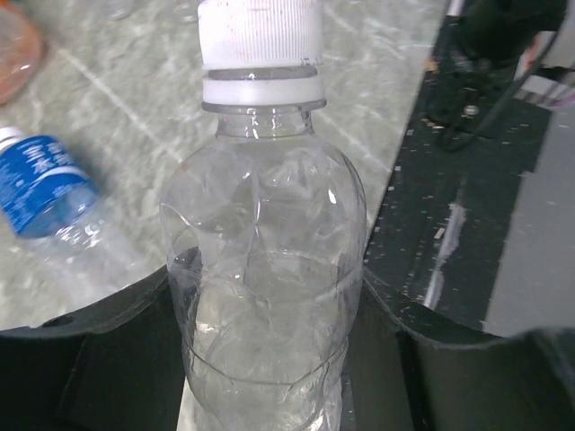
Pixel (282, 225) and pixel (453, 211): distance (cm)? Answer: 28.4 centimeters.
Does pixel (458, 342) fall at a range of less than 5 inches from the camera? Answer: Yes.
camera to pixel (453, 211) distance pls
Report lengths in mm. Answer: 322 millimeters.
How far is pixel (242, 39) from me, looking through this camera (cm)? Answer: 8.0 centimeters.
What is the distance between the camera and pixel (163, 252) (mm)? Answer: 326 millimeters.
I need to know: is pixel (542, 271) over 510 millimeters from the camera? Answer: No.
